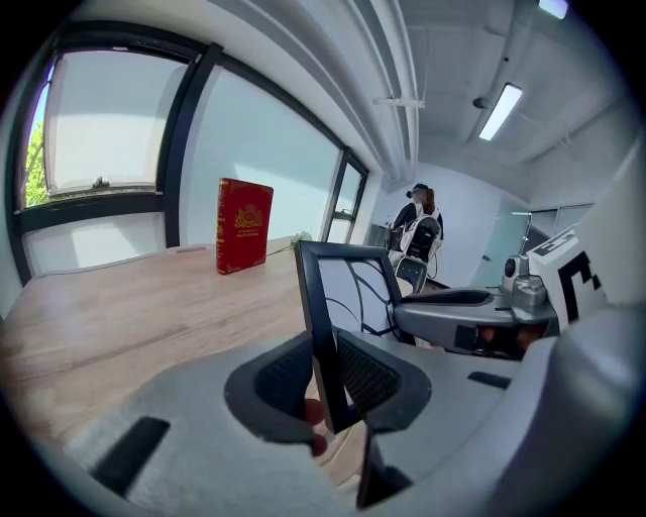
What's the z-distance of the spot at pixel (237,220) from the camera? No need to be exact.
39 cm
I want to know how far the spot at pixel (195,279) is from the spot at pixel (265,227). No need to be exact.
27 cm
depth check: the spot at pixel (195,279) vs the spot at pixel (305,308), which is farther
the spot at pixel (195,279)
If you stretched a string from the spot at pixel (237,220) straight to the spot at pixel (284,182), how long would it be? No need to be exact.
103 cm
